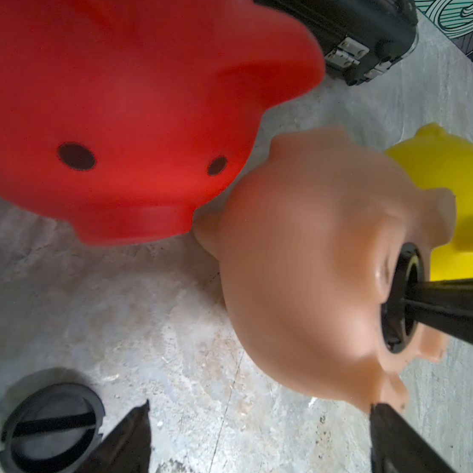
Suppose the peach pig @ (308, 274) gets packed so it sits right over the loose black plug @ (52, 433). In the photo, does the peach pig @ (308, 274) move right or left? Left.
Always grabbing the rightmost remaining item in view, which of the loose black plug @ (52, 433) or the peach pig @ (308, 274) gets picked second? The loose black plug.
